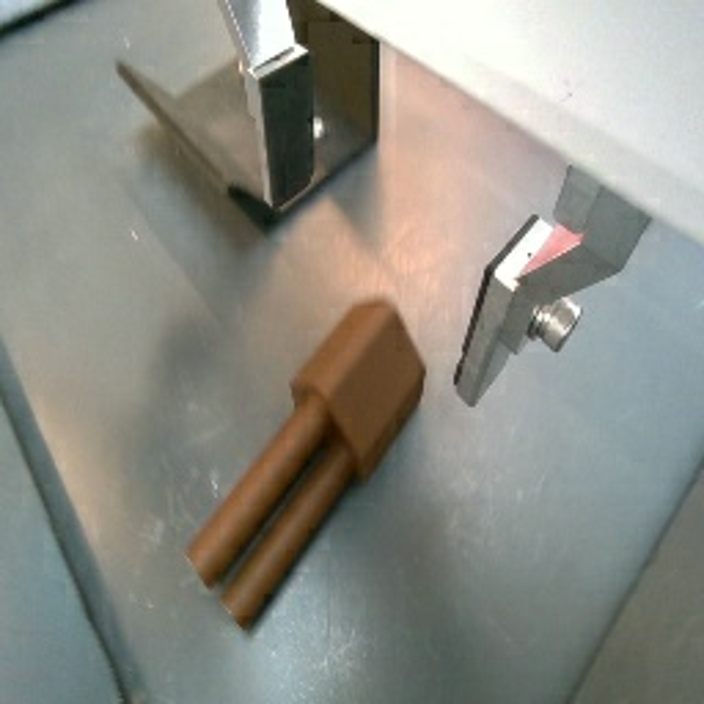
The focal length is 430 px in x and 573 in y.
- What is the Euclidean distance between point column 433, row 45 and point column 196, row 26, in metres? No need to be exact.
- about 0.34 m
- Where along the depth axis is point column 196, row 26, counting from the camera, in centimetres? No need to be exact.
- about 35 cm
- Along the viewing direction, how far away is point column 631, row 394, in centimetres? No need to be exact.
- about 19 cm
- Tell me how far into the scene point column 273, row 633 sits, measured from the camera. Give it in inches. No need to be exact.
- about 6 in
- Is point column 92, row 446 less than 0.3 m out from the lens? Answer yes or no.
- yes
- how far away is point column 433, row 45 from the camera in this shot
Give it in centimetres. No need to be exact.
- about 8 cm
